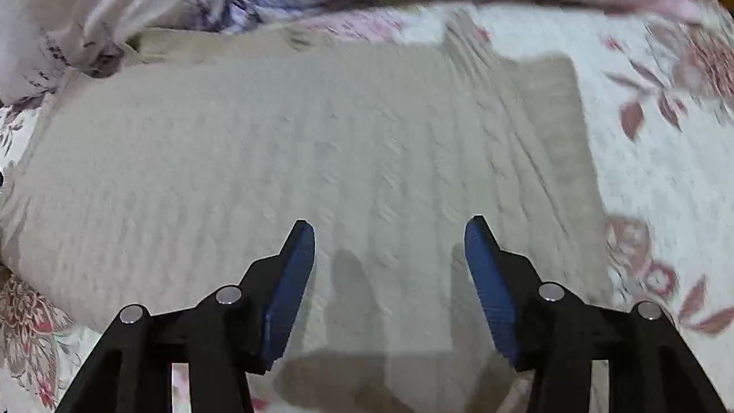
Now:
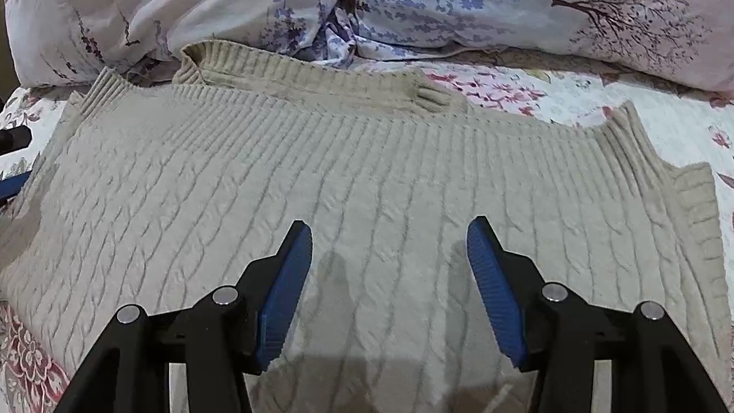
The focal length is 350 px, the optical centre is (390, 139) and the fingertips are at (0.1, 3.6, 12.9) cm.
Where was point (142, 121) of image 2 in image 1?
[103, 109]
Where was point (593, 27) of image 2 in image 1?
out of view
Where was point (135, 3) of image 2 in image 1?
[86, 12]
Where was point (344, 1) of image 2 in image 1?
out of view
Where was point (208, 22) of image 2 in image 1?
[140, 15]
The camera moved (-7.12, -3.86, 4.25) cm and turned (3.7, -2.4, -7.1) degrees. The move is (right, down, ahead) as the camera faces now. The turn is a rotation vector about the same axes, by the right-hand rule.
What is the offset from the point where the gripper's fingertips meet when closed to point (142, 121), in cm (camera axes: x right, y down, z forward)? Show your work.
In image 1: (103, 109)
Lens distortion: too large to triangulate
Estimated depth ≈ 20.0 cm
Right of the camera ≈ -17.5 cm
Down from the camera ≈ -1.3 cm
From the fingertips = (right, down, depth) − fingertips = (-17.5, -1.3, 20.0) − (0.1, 3.6, 12.9) = (-17.6, -4.9, 7.1) cm
If I closed now, would that point be between the fingertips? no
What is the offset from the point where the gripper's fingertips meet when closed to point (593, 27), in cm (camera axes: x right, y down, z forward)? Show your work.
In image 1: out of view, so can't triangulate
Estimated depth ≈ 21.3 cm
Right of the camera ≈ 14.7 cm
Down from the camera ≈ -8.1 cm
From the fingertips = (right, down, depth) − fingertips = (14.7, -8.1, 21.3) − (0.1, 3.6, 12.9) = (14.6, -11.7, 8.4) cm
If I closed now, would that point be between the fingertips? no
